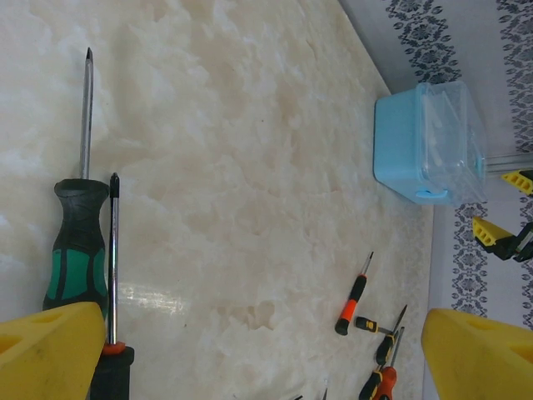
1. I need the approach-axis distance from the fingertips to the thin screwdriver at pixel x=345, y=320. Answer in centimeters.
24.0 centimeters
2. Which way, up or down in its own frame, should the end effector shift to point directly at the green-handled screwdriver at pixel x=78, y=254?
Down
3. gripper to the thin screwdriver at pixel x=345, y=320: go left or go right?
Right
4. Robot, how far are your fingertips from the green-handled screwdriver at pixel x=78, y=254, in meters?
0.117 meters
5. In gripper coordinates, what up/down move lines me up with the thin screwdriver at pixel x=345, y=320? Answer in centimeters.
Down 24.5 centimeters
